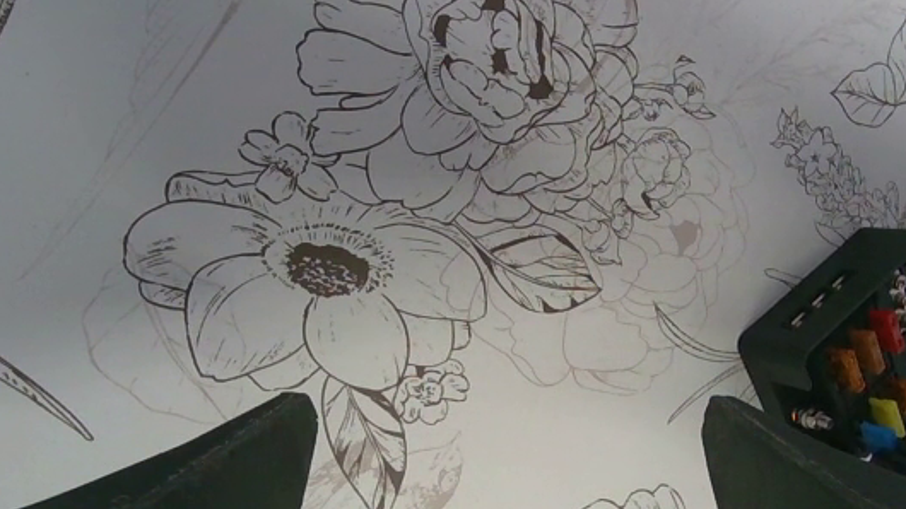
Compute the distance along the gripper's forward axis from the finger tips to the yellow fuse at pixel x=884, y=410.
6.3cm.
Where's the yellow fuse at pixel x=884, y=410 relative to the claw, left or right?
Right.
